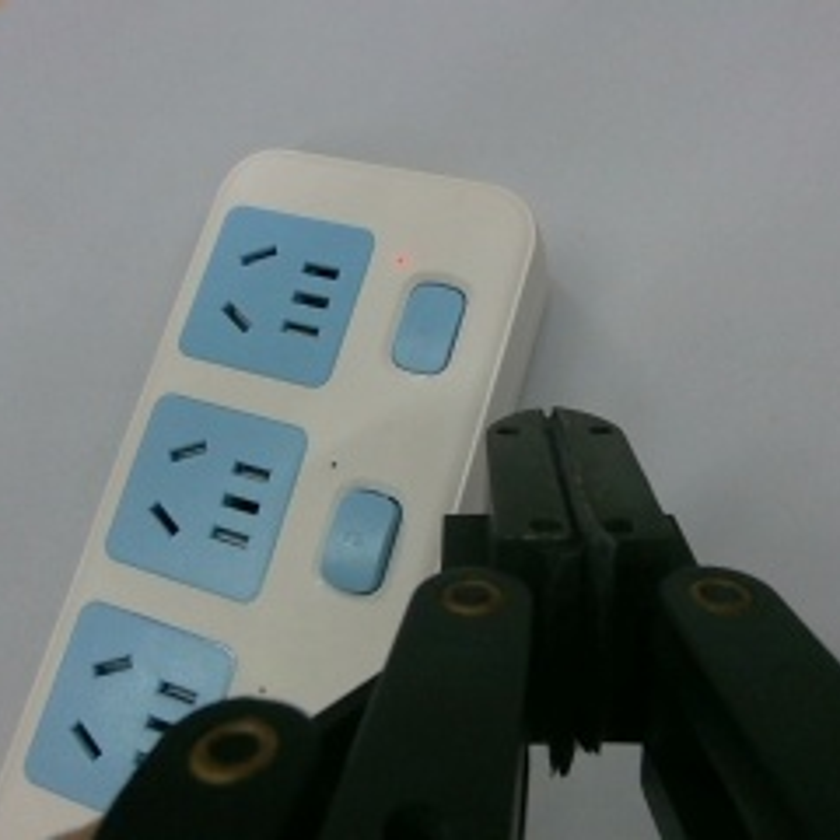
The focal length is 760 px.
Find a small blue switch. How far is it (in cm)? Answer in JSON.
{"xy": [365, 523], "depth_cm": 13.6}
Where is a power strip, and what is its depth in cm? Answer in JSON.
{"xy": [334, 379], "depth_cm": 14.6}
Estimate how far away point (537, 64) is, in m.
0.190
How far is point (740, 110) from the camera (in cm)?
17.8
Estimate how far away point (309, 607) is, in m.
0.137
